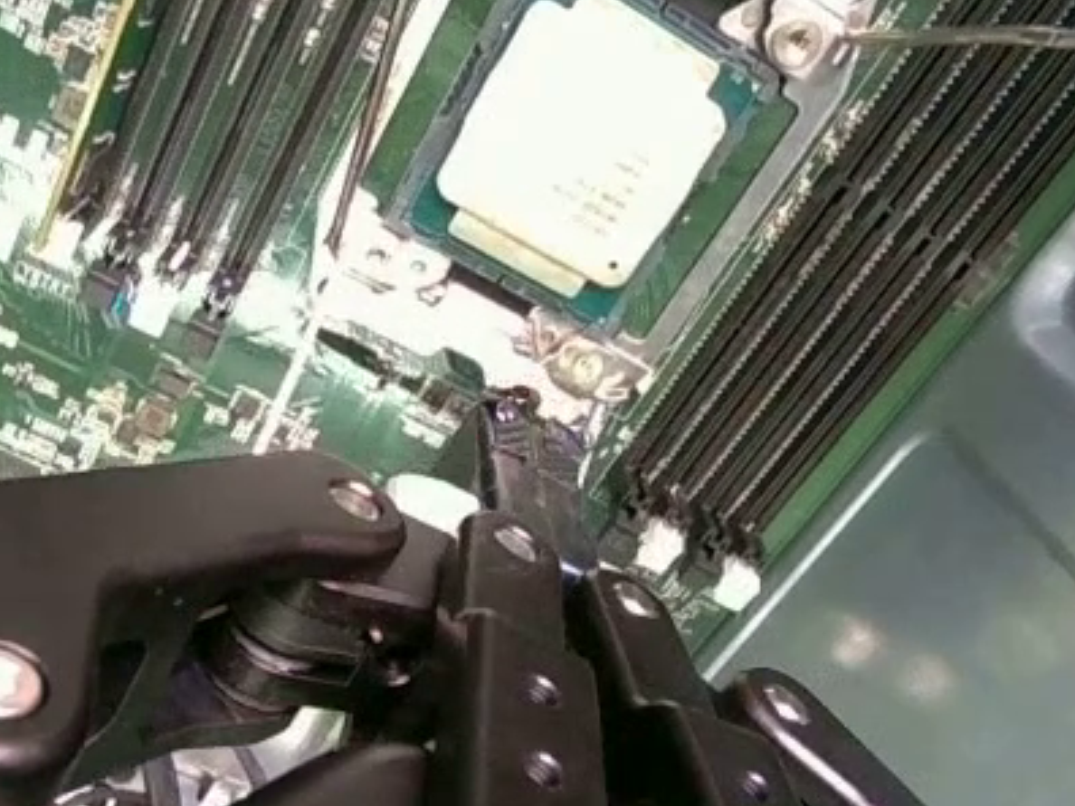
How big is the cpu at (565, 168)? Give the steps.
Actual span ≈ 4.9 cm
Edge pixels: (505, 264), (658, 23)
Span in pixels = √((658 - 505)² + (264 - 23)²) = 285 px
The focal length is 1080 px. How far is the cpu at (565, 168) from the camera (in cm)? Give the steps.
Depth = focal length × actual span / span in pixels = 1080 × 4.9 / 285 = 18.6 cm
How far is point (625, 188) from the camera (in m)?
0.198
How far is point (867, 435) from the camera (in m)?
0.230
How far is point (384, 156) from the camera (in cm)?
20.1
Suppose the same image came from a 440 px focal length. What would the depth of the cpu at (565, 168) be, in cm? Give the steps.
Depth = focal length × actual span / span in pixels = 440 × 4.9 / 285 = 7.6 cm
